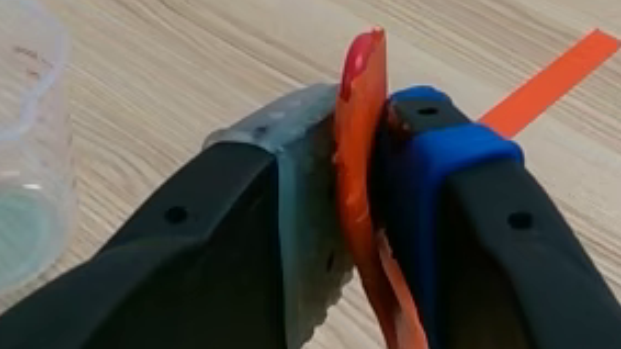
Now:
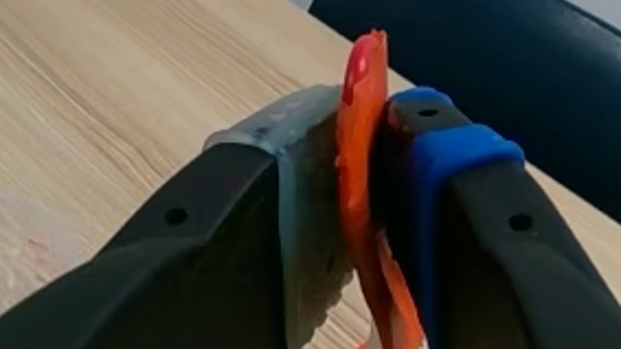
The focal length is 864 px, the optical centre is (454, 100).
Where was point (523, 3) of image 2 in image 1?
out of view
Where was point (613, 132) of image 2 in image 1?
out of view
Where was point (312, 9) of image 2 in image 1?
out of view
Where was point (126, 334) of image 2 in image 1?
on the gripper
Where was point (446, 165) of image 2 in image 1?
on the gripper
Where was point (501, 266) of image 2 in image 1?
on the gripper
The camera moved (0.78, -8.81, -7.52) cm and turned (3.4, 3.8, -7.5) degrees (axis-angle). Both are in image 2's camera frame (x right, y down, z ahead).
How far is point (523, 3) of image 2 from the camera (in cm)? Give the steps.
Same point in image 1: out of view, so can't triangulate
Depth by eye ≈ 70.2 cm
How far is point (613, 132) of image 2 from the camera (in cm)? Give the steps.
Same point in image 1: out of view, so can't triangulate
Depth by eye ≈ 65.7 cm
